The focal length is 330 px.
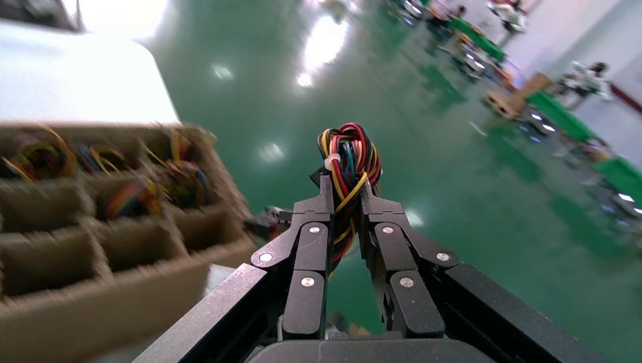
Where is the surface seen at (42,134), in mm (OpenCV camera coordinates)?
(-379, -69, 442)

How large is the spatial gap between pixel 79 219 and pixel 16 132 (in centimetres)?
14.8

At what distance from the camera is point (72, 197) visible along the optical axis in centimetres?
44.8

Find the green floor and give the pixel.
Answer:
[470, 151]

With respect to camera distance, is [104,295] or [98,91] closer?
[104,295]

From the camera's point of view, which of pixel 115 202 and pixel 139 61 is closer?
pixel 115 202

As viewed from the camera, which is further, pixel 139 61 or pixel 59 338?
pixel 139 61

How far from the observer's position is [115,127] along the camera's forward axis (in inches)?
20.34

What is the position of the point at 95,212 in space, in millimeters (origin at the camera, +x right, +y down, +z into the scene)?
(-318, 37, 456)

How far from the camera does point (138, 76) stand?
101.1 cm

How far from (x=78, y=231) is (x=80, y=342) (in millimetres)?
143

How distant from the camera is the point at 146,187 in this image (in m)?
0.476

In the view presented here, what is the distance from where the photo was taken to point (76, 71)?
905mm

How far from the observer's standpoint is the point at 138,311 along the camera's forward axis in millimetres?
435

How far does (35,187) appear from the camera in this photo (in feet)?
1.366

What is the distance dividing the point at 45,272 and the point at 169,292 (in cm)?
15.9

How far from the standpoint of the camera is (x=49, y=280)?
1.440 ft

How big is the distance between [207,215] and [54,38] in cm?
86.3
